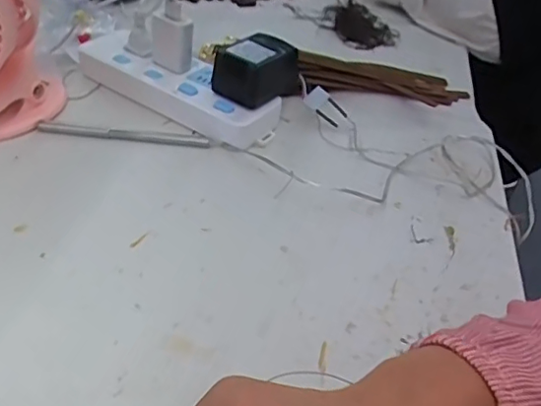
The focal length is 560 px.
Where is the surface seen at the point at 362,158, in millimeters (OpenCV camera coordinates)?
(86, -42, 519)

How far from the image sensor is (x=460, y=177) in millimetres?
509

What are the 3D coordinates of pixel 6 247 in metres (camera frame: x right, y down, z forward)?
(-0.183, 0.031, 0.386)

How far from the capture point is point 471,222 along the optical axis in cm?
46.5

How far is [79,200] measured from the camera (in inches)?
16.71

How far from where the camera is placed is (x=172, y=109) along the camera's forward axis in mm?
520

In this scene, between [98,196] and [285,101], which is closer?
[98,196]

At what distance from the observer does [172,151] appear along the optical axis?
48.4 cm

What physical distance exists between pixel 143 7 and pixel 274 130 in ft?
0.567

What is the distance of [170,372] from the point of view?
1.069ft

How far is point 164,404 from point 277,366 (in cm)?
7.0

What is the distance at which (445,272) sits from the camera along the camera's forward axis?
41.4 centimetres

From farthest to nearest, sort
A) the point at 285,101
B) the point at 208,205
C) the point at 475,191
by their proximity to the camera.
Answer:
the point at 285,101 > the point at 475,191 > the point at 208,205

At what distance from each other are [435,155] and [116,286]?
1.059 ft

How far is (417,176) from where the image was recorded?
0.503 m

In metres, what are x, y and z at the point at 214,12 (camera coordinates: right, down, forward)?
(-0.077, -0.261, 0.762)

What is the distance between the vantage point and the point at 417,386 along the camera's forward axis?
0.763ft

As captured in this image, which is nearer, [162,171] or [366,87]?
[162,171]

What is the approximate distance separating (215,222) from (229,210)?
0.065 ft

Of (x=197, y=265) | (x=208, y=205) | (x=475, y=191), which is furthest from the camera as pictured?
(x=475, y=191)

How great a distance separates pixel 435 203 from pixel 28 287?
32.4 centimetres

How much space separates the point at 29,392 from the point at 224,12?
58.9 cm

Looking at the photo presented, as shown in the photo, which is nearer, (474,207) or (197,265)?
(197,265)
